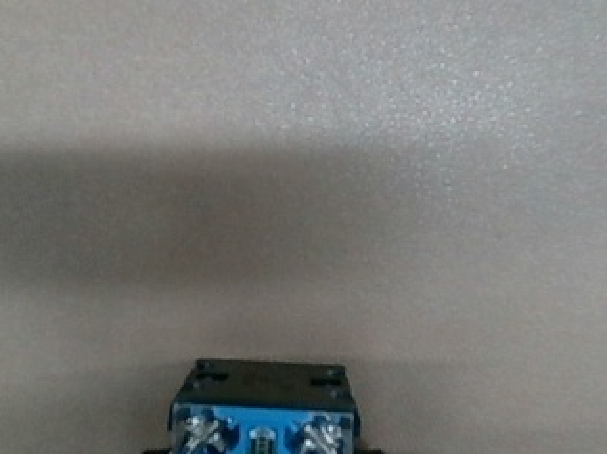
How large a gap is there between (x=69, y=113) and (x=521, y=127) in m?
0.096

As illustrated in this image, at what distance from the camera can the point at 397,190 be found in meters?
0.159

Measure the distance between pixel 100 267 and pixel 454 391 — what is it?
8.2 cm

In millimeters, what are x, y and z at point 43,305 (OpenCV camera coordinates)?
(-56, 17, 159)

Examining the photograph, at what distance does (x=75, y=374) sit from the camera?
0.161 meters

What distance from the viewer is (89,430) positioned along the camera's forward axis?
0.533ft

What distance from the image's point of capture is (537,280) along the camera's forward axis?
0.162 metres

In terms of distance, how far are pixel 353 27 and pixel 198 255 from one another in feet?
0.191

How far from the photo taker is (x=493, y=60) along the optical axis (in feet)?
0.513

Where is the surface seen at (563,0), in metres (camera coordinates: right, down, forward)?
(0.055, -0.048, 0.155)

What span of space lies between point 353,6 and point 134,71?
0.156 ft

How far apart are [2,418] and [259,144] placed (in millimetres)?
82

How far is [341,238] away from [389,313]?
2.0 cm

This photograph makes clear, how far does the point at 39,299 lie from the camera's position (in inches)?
6.26

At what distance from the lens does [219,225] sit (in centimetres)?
15.9

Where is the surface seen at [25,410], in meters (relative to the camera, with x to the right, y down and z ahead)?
(-0.060, 0.040, 0.162)

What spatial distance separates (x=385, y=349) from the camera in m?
0.162

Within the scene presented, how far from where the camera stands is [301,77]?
0.511 ft
